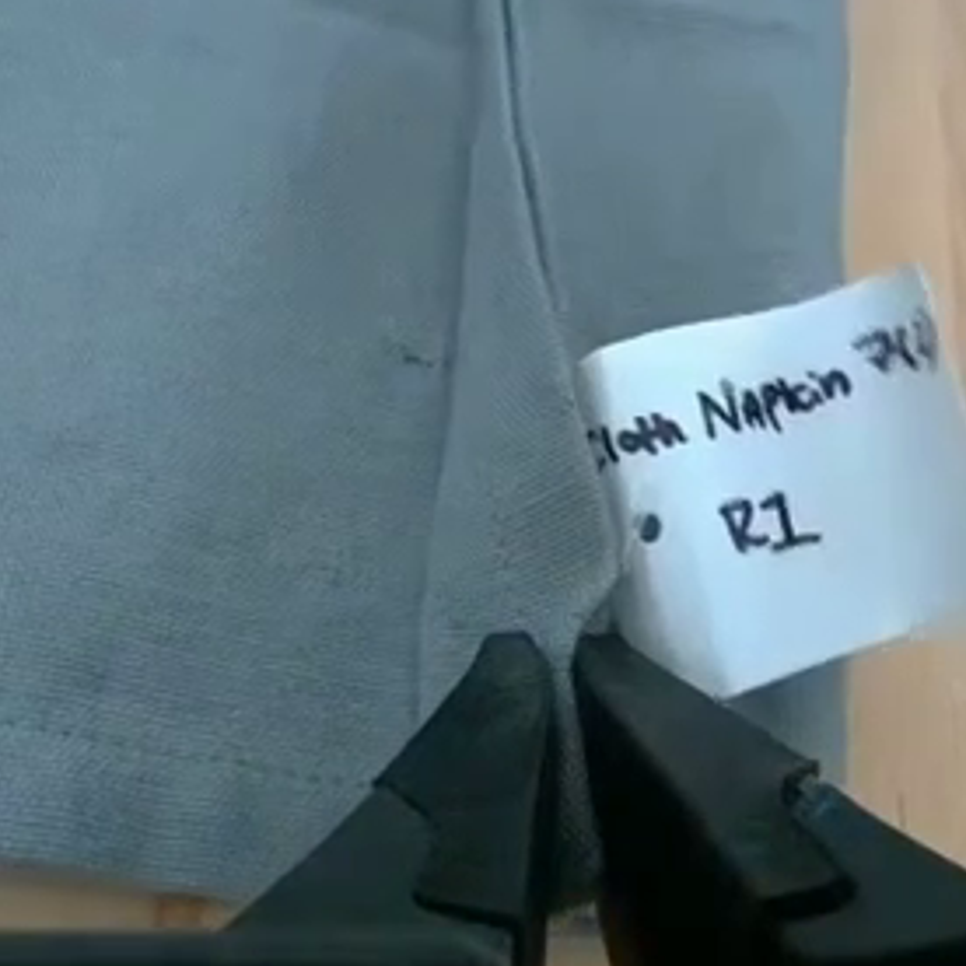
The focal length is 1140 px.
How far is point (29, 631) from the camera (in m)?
0.113
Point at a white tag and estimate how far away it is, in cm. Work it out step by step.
Position in the image: (778, 428)
Edges: (730, 319), (835, 656)
Apparent size = √((835 - 730)² + (656 - 319)²) = 353 px
Actual size ≈ 3.6 cm
Depth = focal length × actual size / apparent size = 1140 × 3.6 / 353 = 11.6 cm
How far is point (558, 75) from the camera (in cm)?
16.0
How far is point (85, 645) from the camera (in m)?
0.114
